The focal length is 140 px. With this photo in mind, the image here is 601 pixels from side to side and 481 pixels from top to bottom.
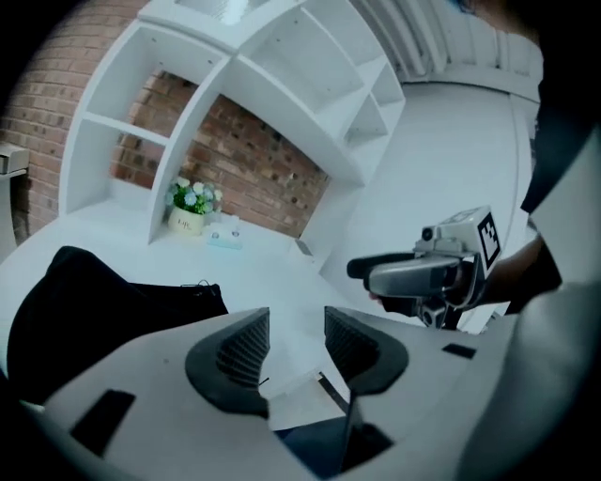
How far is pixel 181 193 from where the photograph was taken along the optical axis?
1.158 ft

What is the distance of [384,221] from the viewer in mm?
866

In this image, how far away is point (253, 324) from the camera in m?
0.084

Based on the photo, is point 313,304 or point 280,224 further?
point 280,224

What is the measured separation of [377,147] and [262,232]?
75.7cm

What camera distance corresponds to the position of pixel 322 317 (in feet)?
1.389

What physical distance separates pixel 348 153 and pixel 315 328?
617 mm

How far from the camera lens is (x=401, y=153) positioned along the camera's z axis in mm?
832

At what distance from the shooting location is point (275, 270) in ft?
1.793

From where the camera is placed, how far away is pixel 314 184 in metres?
0.847

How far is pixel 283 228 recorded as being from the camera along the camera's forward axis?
0.872 meters

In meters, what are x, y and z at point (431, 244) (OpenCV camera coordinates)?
(0.167, 0.008, 0.141)

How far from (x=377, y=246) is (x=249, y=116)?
1016 millimetres

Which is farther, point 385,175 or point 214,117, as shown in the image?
point 385,175

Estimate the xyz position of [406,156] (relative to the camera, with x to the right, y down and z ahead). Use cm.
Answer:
(77.9, -60.3, 80.5)

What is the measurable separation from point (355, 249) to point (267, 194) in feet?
2.279

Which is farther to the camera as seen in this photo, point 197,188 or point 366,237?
point 366,237

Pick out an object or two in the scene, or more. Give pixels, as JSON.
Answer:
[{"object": "bag", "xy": [94, 301]}]
